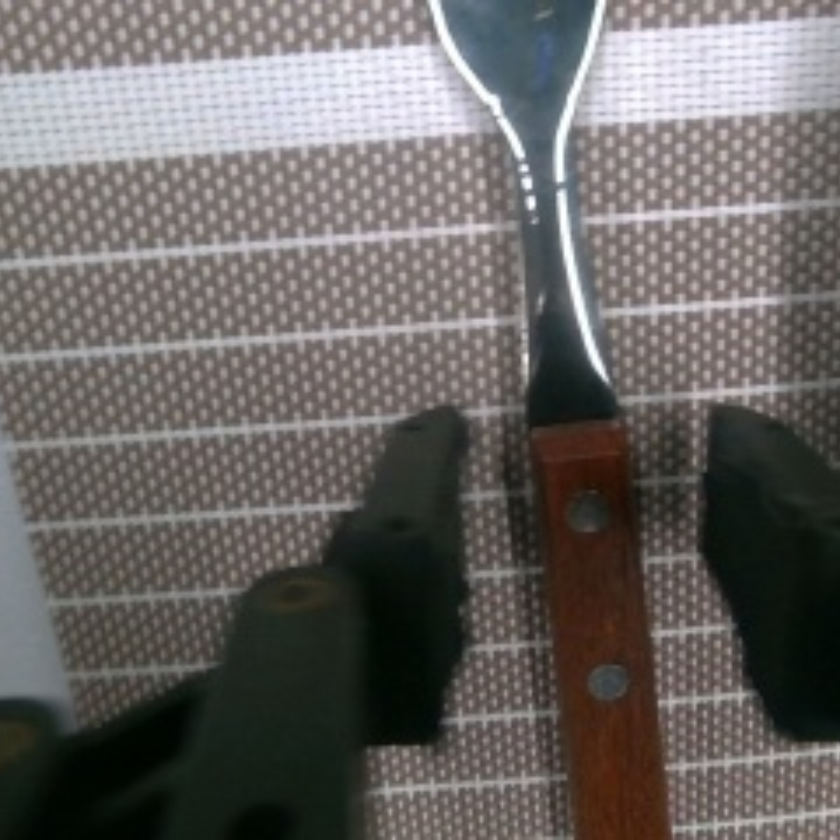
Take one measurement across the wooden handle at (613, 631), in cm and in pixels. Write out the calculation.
Real span ≈ 1.1 cm
Edges: (555, 638), (646, 628)
Span in the image = √((646 − 555)² + (638 − 628)²) = 92 px
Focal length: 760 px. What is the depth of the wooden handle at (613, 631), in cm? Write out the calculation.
Distance = focal length × real span ÷ span in the image = 760 × 1.1 ÷ 92 = 9.1 cm
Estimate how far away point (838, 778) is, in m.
0.132
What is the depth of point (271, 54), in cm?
9.6
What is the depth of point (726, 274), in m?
0.106
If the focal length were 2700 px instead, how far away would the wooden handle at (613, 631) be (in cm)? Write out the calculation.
Distance = focal length × real span ÷ span in the image = 2700 × 1.1 ÷ 92 = 32.3 cm
